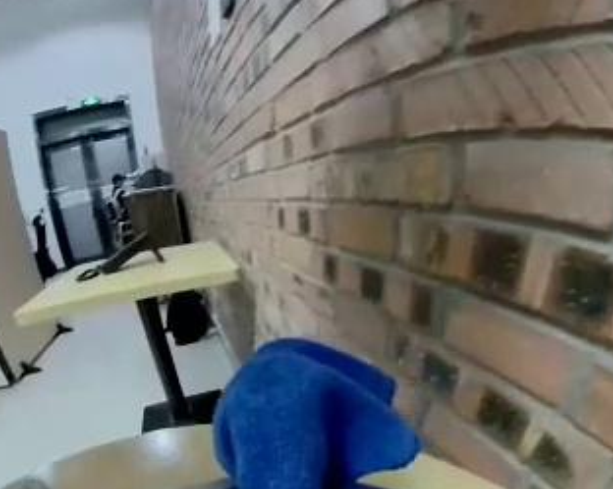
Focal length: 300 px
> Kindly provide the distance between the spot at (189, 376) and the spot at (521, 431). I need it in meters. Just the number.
1.69
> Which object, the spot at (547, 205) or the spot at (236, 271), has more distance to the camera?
spot at (236, 271)
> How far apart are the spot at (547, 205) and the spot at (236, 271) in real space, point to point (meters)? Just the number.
0.70
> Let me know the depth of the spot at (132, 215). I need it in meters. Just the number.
2.35
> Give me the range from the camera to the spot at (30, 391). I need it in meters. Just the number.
1.30
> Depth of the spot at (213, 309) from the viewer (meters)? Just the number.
1.95
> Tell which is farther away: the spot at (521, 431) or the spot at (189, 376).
spot at (189, 376)
